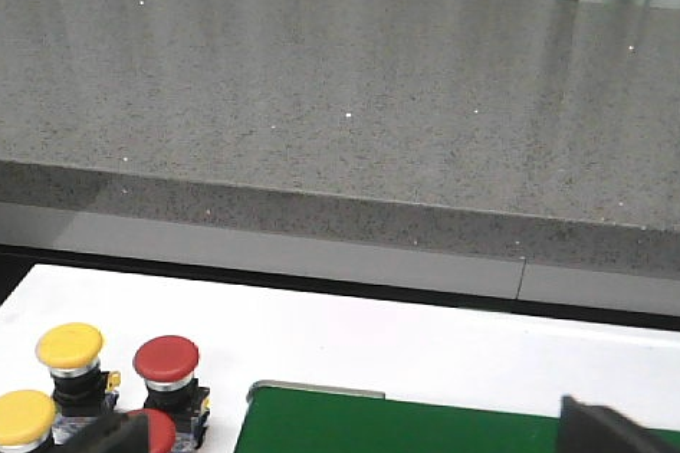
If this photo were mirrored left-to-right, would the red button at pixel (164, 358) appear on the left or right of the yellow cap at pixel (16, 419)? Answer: left
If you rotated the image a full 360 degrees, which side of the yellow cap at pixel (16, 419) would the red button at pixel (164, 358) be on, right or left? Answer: right
